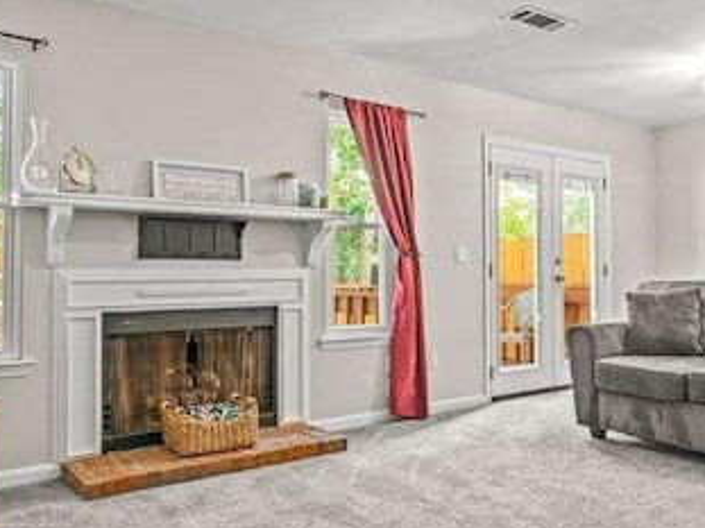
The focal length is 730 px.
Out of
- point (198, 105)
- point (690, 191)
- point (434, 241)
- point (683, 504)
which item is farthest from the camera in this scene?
point (690, 191)

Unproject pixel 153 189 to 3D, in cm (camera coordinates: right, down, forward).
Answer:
(-103, -38, 395)

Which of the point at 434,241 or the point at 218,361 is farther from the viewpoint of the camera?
the point at 434,241

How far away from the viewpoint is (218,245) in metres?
4.15

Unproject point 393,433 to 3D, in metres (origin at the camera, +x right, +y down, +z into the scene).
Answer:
(0.26, 1.04, 4.39)

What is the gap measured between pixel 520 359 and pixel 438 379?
0.94 meters

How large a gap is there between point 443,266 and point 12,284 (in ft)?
9.00

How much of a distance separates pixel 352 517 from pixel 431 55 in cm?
298

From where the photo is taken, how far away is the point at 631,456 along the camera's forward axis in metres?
3.72

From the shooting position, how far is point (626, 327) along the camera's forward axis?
433 centimetres

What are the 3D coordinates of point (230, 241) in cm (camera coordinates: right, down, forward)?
(-67, -12, 419)

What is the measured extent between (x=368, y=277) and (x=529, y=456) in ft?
5.46

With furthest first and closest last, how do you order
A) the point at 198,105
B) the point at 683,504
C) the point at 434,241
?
the point at 434,241
the point at 198,105
the point at 683,504

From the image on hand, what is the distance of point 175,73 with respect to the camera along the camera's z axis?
13.4ft

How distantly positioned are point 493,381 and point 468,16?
2699mm

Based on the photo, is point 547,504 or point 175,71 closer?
point 547,504

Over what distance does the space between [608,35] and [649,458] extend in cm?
242

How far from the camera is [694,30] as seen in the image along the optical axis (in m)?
4.06

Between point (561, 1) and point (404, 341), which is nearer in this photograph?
point (561, 1)

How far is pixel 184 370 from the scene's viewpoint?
13.4ft

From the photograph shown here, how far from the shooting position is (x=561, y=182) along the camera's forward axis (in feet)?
19.5

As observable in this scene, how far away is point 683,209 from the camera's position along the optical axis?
6.49 metres

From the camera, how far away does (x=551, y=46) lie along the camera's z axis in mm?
4428
